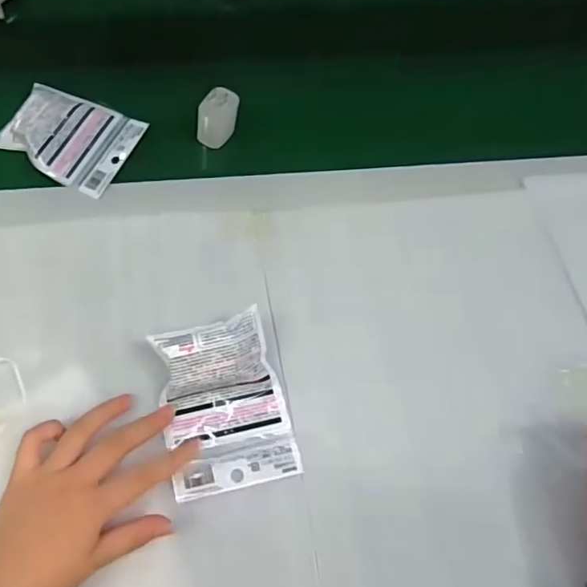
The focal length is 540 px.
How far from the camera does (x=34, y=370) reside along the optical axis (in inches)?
16.53

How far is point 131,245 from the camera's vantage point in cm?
47.5

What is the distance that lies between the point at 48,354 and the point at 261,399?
0.590 feet

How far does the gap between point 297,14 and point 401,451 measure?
0.618 meters

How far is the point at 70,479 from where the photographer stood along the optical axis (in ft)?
1.205

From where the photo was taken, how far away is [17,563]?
0.335 meters

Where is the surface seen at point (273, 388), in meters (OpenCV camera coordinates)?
(-0.021, 0.075, 0.451)

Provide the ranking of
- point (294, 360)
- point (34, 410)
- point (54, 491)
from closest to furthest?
point (54, 491) → point (34, 410) → point (294, 360)

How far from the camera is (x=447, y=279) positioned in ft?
1.711

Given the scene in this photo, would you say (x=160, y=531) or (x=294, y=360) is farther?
(x=294, y=360)

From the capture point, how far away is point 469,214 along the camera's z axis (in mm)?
554

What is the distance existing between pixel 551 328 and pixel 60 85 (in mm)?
713

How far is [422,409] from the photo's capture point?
46.5 cm

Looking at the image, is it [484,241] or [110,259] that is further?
[484,241]

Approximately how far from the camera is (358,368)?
471 millimetres

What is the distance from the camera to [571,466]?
0.470 meters

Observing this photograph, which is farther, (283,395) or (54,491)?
(283,395)

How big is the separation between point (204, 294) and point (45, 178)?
0.202m

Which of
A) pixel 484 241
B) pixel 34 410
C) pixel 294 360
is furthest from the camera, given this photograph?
pixel 484 241

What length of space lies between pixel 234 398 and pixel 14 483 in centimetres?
17.3

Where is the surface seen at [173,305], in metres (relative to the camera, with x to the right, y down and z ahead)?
(-0.107, 0.010, 0.462)

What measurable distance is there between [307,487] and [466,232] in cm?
27.6

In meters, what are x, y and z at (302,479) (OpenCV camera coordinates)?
(0.001, 0.138, 0.432)
